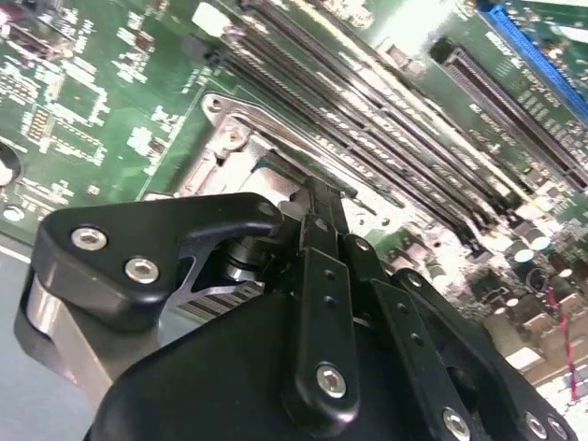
[request] How much distance separates the camera from the surface at (x=537, y=320), in mm? Just the number.
[reply] 199
[request] How far is the surface at (x=273, y=57) from me, looking through this camera, in mm? Just the number.
[reply] 136
[request] The surface at (x=224, y=183) is how far from the surface at (x=68, y=229), in mm? Just the number.
[reply] 93
[request] Between the surface at (x=68, y=229) and the surface at (x=514, y=289), which is further from where the shot was taken?
[reply] surface at (x=514, y=289)
[request] Does the surface at (x=310, y=144) fall at a range of less than 200 mm from the camera?
[reply] Yes.
[request] At what distance from the camera does the surface at (x=294, y=296) appear, in mm? Just the number.
[reply] 85
